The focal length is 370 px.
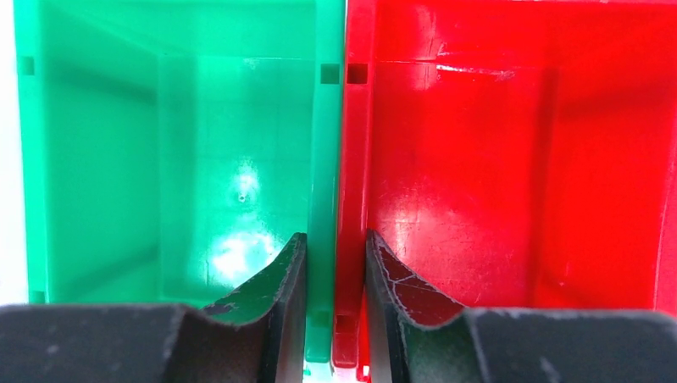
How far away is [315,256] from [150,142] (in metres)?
0.136

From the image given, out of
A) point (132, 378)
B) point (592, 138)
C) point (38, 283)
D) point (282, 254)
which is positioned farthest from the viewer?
point (592, 138)

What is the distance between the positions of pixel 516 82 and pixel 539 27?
0.139ft

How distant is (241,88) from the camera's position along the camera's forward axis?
0.204m

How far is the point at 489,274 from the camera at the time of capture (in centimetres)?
19.9

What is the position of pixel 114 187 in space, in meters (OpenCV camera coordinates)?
(-0.107, -0.002, 0.174)

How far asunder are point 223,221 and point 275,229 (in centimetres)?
3.1

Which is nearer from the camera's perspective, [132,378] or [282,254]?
[132,378]

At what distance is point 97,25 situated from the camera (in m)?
0.156

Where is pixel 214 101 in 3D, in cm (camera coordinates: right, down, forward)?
(-6.9, -5.0, 20.5)

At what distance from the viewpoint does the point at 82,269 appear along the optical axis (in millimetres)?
158

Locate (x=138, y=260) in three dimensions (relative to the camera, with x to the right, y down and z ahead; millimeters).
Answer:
(-106, 37, 193)

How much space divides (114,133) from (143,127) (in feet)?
0.068

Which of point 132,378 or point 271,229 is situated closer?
point 132,378

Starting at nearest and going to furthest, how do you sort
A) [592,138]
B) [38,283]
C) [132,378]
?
[132,378], [38,283], [592,138]

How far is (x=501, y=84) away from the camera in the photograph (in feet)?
0.617

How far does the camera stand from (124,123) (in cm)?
17.8

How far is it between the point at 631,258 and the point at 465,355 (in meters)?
0.157

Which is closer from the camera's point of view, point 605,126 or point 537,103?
point 605,126

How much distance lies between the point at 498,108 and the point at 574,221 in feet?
0.222

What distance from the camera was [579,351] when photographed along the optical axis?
3.1 cm

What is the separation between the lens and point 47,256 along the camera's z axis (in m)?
0.142

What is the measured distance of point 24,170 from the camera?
0.140 m
